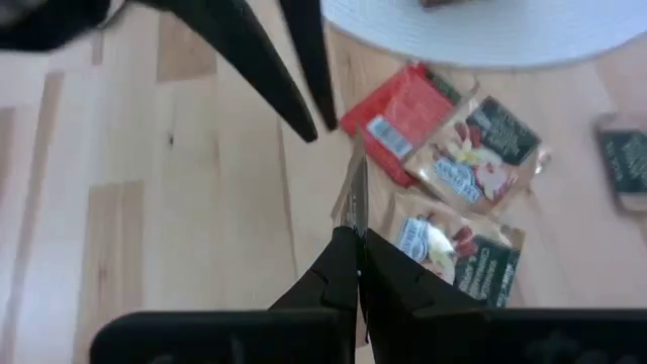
quick check: the glossy red sachet at x=398, y=115 or the spot at pixel x=340, y=280 closer to cam?
Answer:
spot at pixel x=340, y=280
From the camera, how far is the spot at pixel x=241, y=285? Give it in cm. Leave out the unit.
Answer:
19.1
What's the depth to the spot at pixel x=350, y=69? Give it in cm. Leave out the unit.
Answer:
23.3
Work out how far the spot at pixel x=82, y=157 is from the camera's viewpoint. Give it in cm. Leave out the unit.
Answer:
22.5
Tell me how far into the scene the spot at pixel x=158, y=78 sits, measured from the camera. Give it in cm. Leave out the unit.
Answer:
24.1
I want to know how far the glossy red sachet at x=398, y=115 is from the spot at pixel x=130, y=120. Give it in cm. Leave out the unit.
Answer:
18.8
How much distance separates the camera from the spot at pixel x=130, y=120? Give it in cm. Leave out the unit.
Answer:
23.1
